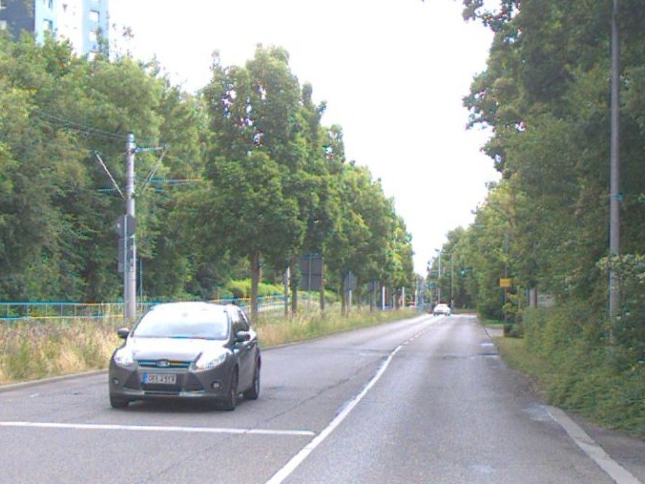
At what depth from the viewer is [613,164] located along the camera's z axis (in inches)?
941

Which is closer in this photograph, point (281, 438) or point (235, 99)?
point (281, 438)

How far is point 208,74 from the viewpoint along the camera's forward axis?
5909 cm

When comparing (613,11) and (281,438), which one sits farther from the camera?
(613,11)

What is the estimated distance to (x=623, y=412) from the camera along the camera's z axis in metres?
20.1

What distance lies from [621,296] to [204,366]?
20.7 feet

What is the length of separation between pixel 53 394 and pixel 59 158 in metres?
50.9

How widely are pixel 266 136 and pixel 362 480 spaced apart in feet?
146

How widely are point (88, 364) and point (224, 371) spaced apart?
1137 cm

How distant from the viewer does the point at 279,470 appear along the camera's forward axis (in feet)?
47.6

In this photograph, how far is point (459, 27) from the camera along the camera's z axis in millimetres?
26771

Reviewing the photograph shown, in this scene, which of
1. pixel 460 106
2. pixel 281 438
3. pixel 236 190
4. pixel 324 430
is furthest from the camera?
pixel 236 190

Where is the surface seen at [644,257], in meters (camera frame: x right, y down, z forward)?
(4.26, 0.19, 20.30)

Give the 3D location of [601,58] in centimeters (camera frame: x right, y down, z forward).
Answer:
(515, -322, 2844)

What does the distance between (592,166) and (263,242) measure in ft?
111

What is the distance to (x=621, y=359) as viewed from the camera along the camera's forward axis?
69.6 feet

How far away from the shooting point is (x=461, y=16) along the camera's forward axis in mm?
26748

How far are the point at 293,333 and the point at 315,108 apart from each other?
42.7 ft

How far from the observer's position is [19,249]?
73467 mm

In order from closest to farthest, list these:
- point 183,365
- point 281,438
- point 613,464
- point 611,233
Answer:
1. point 613,464
2. point 281,438
3. point 183,365
4. point 611,233

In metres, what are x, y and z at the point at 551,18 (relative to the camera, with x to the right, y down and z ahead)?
(4.40, -4.09, 29.72)

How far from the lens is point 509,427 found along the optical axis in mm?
20361

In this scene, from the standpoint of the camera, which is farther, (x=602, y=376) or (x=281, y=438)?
(x=602, y=376)
